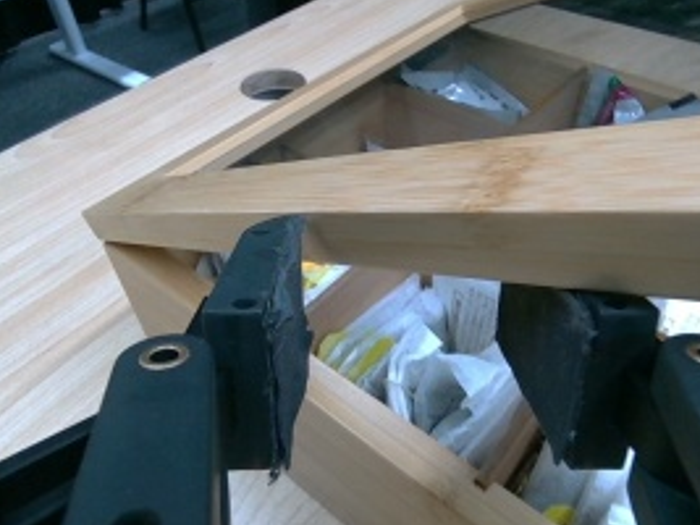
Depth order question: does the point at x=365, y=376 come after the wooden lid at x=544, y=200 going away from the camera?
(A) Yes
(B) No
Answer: (A)
